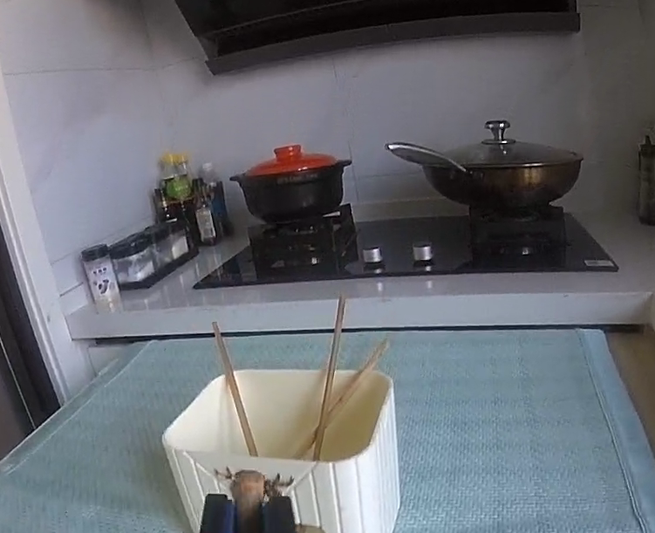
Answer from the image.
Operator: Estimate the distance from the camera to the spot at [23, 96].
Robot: 89.4cm
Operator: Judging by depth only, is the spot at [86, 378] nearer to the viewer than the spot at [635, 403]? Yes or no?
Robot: no
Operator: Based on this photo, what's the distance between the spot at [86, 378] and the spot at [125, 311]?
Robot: 18.6cm
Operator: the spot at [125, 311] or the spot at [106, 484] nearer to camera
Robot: the spot at [106, 484]
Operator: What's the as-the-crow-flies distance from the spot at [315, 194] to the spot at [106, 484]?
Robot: 70.5cm
